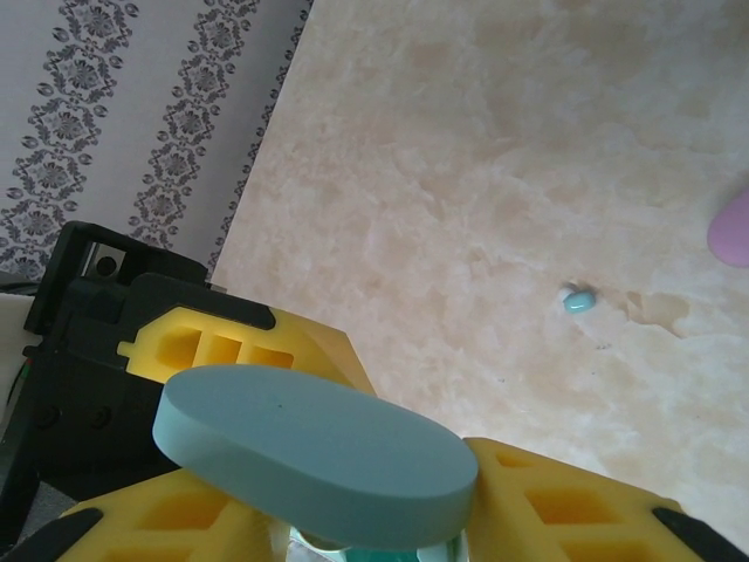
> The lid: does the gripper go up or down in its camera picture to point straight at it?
up
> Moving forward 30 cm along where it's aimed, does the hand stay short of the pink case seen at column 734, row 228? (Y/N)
N
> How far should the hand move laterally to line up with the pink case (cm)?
right by 22.5
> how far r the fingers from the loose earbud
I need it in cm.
29.9
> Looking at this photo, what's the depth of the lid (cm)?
7.1
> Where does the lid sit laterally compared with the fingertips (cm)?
left by 1.0
